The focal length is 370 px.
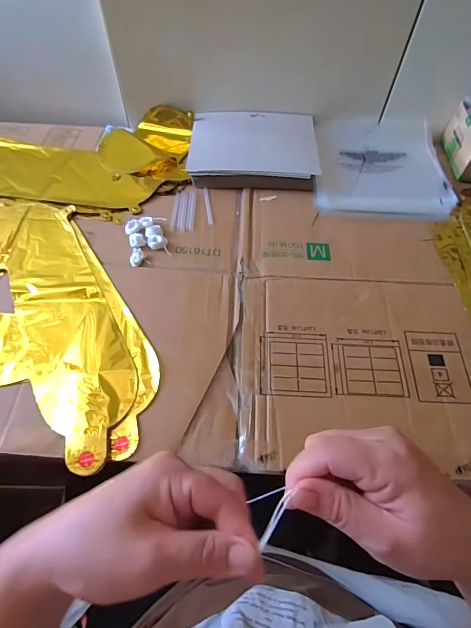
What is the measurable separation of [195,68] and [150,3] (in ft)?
0.38

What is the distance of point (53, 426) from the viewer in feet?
1.28

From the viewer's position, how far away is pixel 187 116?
2.145 feet

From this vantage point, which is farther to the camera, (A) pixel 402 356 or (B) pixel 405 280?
(B) pixel 405 280

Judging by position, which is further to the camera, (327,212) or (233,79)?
(233,79)

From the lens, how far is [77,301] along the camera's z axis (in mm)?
475

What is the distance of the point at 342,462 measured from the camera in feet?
0.66

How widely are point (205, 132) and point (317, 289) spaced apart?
0.36 metres

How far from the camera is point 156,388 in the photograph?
0.42 metres

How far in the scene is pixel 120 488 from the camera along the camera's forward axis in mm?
206

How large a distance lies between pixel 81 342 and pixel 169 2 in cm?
57.3

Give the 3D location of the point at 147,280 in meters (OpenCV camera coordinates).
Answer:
(-0.119, -0.045, 0.501)

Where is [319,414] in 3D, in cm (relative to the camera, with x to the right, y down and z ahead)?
(9.4, 11.2, 41.3)

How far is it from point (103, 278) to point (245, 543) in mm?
386

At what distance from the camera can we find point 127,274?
0.50 meters

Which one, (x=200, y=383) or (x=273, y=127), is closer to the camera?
(x=200, y=383)

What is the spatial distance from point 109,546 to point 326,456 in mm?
122

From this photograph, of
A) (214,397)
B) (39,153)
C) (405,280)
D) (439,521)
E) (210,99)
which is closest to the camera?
(439,521)

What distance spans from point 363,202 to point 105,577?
22.57 inches

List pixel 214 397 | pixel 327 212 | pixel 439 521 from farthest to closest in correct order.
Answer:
pixel 327 212
pixel 214 397
pixel 439 521

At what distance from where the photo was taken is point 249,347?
0.45 metres

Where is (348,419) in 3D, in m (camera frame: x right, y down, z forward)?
(0.125, 0.116, 0.410)

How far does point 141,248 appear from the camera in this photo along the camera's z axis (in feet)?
1.71
